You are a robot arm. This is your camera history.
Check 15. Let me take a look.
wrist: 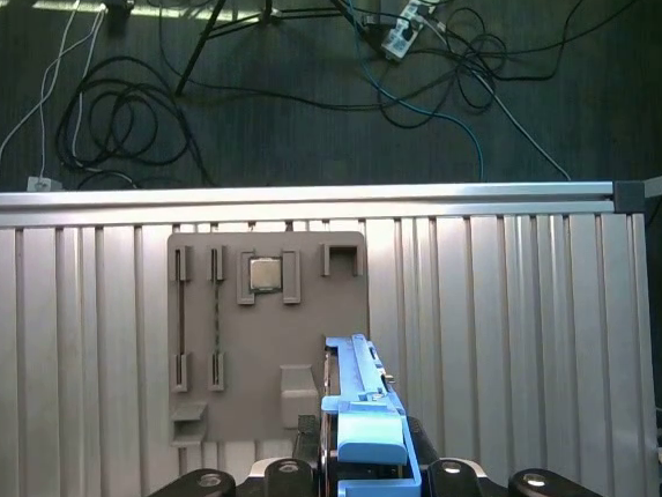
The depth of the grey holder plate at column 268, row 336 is 47.9 centimetres.
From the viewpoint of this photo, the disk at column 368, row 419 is 12.3 centimetres away.
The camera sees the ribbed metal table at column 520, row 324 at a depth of 51.4 centimetres.
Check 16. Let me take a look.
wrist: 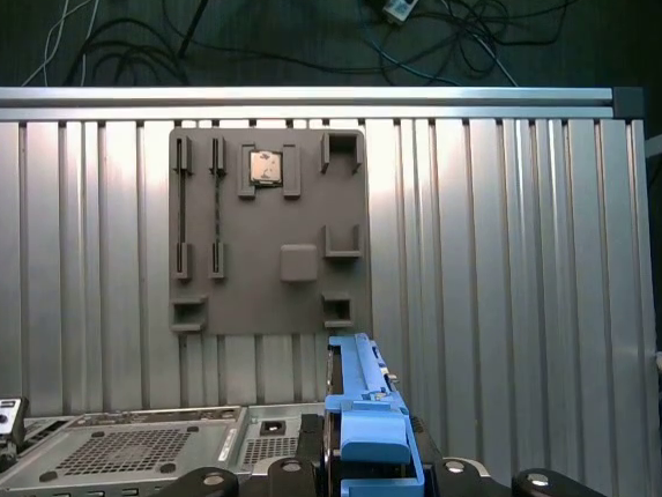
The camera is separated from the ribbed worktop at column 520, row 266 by 51.6 centimetres.
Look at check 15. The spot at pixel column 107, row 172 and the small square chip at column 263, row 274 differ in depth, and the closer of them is the small square chip at column 263, row 274.
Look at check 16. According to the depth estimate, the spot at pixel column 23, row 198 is 47.9 centimetres from the camera.
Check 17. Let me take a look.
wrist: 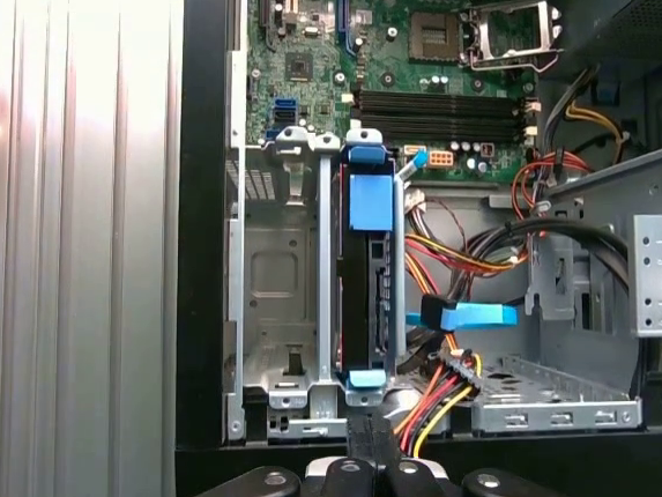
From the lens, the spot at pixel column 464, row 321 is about 18.5 centimetres away.
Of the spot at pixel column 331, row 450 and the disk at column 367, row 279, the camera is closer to the spot at pixel column 331, row 450.
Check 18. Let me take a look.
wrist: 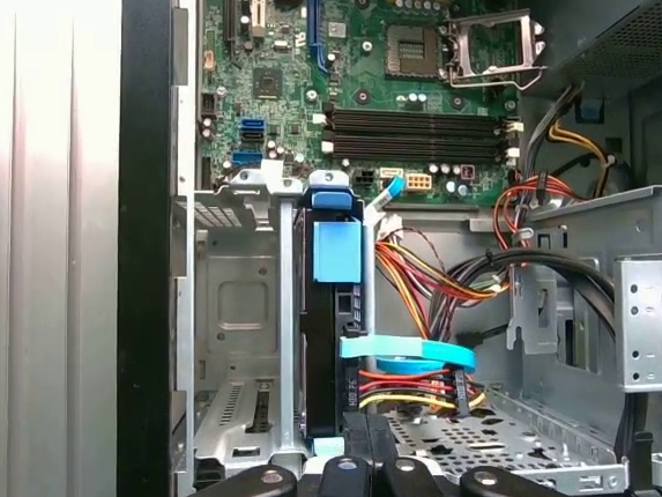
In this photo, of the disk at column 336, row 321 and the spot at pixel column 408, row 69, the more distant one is the spot at pixel column 408, row 69.
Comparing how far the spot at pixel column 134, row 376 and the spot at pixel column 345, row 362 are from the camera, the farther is the spot at pixel column 345, row 362.
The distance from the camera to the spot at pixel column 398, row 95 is 35.2 centimetres.
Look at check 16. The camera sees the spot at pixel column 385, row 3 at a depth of 138.7 centimetres.
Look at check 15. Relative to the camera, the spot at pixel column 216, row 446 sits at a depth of 47.5 centimetres.
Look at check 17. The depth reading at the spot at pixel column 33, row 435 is 34.3 centimetres.
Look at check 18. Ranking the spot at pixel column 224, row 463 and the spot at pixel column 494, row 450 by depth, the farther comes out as the spot at pixel column 494, row 450.
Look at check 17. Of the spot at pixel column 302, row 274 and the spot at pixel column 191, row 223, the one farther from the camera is the spot at pixel column 302, row 274.
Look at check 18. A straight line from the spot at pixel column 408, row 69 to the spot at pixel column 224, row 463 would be 29.9 centimetres long.
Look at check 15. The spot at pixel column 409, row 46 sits 139.9 centimetres from the camera.
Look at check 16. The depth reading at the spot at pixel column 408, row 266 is 50.6 centimetres.
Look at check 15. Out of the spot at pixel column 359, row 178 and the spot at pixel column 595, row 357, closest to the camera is the spot at pixel column 595, row 357.
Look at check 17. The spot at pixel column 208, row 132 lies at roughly 19.7 centimetres from the camera.
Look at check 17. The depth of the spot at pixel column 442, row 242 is 37.6 centimetres.
